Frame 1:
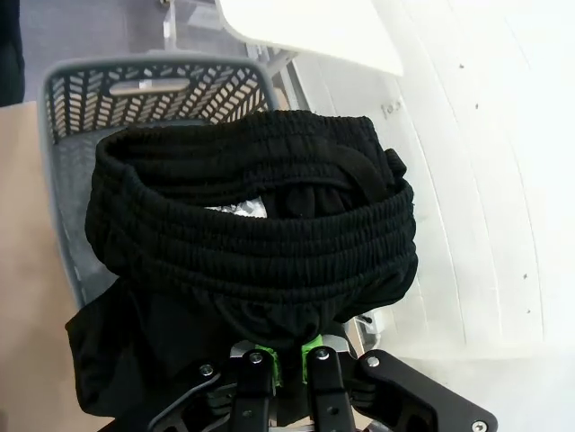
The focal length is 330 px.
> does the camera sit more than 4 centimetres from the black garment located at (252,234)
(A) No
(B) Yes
(B) Yes
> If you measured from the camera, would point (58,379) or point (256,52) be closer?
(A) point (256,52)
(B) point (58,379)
(B) point (58,379)
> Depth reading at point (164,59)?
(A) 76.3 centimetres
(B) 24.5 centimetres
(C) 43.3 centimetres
(B) 24.5 centimetres
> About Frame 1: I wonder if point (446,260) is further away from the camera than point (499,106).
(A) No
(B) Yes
(B) Yes
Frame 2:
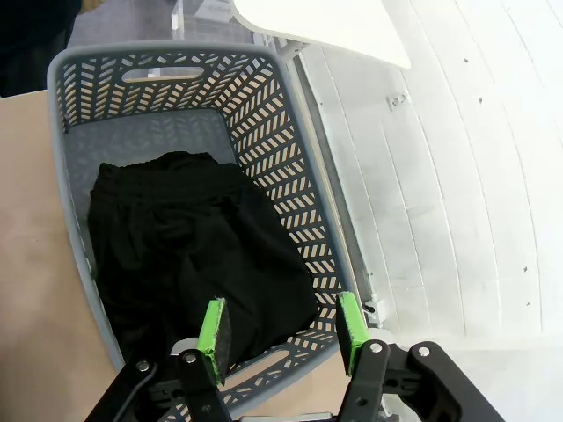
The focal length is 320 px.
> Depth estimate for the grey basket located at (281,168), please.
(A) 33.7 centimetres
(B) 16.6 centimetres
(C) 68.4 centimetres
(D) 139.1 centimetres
(A) 33.7 centimetres
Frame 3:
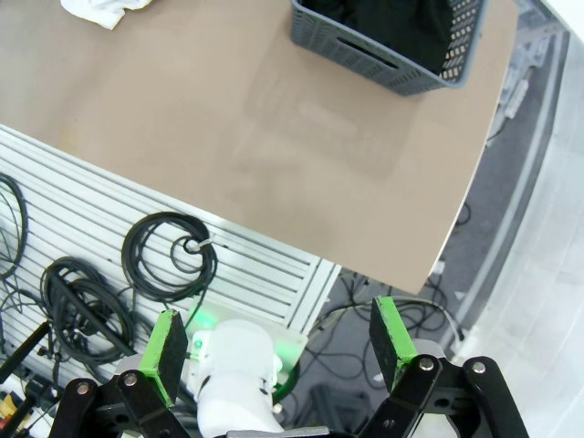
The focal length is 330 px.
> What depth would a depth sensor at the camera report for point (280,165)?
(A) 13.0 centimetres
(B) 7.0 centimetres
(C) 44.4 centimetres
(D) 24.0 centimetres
(C) 44.4 centimetres
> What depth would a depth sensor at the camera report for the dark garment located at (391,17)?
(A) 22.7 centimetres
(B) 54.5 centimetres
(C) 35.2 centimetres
(C) 35.2 centimetres
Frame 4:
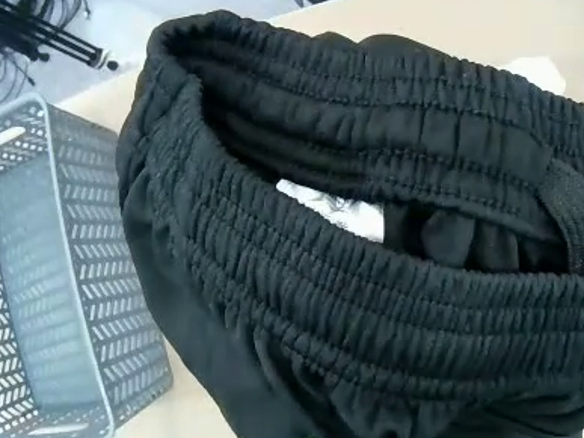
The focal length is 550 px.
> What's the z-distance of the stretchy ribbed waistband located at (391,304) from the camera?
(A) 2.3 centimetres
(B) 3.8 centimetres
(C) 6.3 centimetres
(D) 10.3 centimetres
(D) 10.3 centimetres
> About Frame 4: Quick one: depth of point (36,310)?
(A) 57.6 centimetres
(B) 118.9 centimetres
(A) 57.6 centimetres
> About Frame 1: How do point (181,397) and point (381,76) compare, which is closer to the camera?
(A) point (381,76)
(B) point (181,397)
(B) point (181,397)
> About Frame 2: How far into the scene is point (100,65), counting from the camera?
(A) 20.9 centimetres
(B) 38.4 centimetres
(A) 20.9 centimetres
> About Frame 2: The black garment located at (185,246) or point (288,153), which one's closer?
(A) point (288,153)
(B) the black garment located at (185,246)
(B) the black garment located at (185,246)
